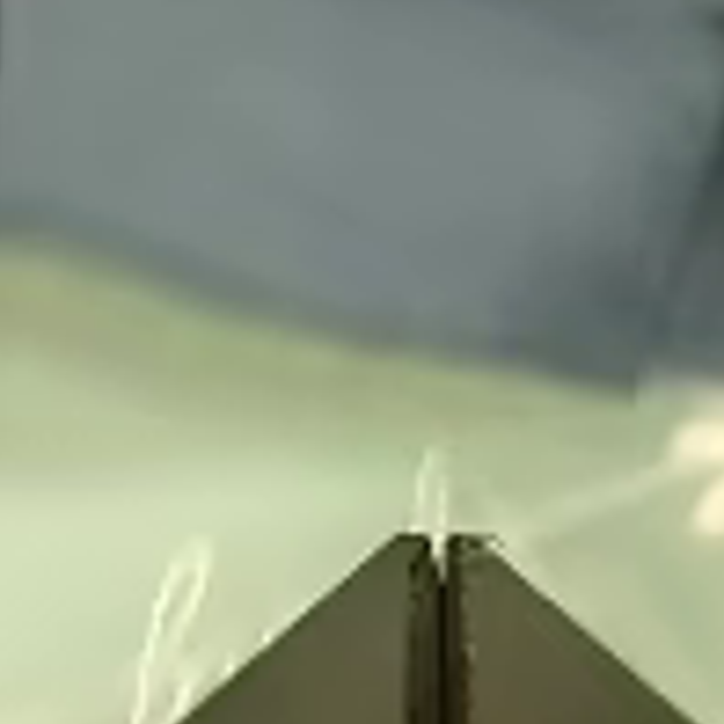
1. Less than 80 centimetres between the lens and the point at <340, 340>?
yes
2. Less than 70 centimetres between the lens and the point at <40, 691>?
yes
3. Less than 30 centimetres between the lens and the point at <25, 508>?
no
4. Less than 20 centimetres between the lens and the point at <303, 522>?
no
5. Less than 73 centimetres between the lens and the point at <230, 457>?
yes
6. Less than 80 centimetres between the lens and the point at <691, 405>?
yes
